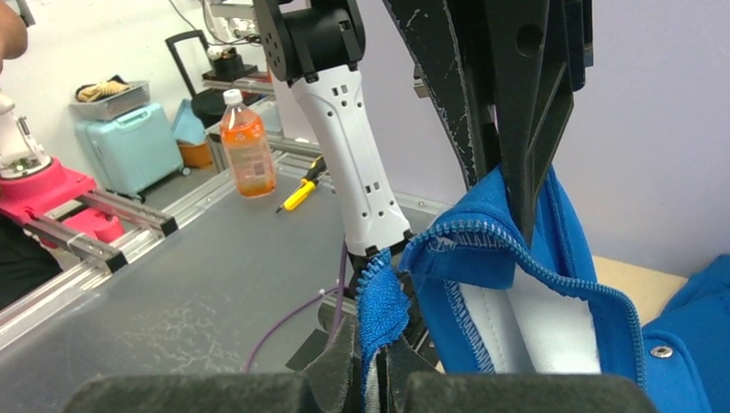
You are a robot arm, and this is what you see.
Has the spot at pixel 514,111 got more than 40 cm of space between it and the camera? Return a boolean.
False

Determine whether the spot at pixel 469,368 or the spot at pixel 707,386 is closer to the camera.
The spot at pixel 469,368

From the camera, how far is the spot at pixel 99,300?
Roughly 68.6 cm

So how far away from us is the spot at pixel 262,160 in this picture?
Roughly 84.0 cm

